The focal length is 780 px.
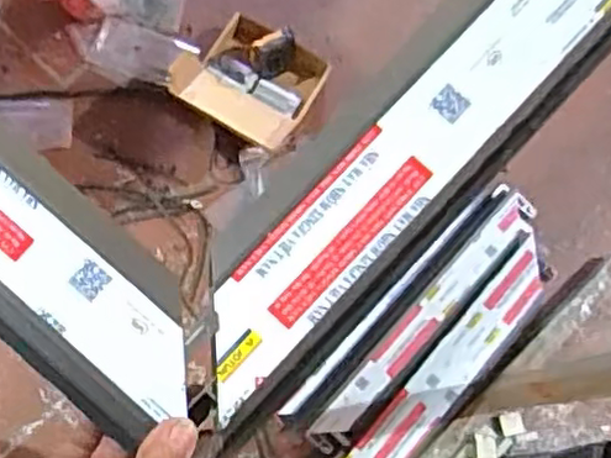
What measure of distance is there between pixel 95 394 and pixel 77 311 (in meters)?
0.057

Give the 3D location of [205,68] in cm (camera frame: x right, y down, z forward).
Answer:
(-17.6, -26.9, 138.8)

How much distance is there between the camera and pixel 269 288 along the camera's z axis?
429 millimetres

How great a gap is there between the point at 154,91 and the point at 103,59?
0.381ft

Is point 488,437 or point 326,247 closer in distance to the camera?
point 326,247

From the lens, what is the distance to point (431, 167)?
468 mm

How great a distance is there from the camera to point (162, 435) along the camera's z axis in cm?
38.6

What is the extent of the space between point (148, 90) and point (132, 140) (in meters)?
0.088

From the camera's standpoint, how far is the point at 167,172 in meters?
1.384

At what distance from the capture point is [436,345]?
126.3 centimetres

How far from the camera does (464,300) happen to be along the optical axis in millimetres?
1309

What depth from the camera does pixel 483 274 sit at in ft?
4.357

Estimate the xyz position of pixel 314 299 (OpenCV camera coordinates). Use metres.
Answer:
(0.004, 0.039, 0.431)

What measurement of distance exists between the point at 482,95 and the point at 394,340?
33.03 inches

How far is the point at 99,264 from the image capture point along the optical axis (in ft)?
1.362

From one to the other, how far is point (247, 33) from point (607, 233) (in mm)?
689

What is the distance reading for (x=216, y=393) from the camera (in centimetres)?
40.9

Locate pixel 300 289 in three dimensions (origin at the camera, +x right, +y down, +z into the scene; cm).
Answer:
(-0.4, 3.4, 43.2)

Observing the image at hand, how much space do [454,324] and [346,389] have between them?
20.1 centimetres

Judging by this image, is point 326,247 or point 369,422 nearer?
point 326,247

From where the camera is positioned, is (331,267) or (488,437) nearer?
(331,267)
